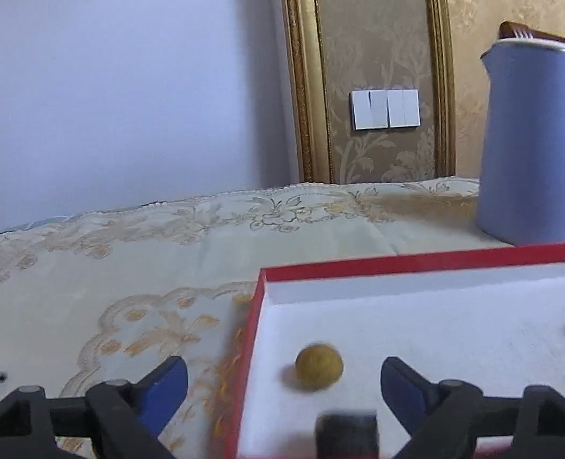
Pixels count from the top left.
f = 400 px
Input: From where the camera stands, is the yellowish fruit or the point at (258,155) closer? If it isn't there, say "null".
Output: The yellowish fruit
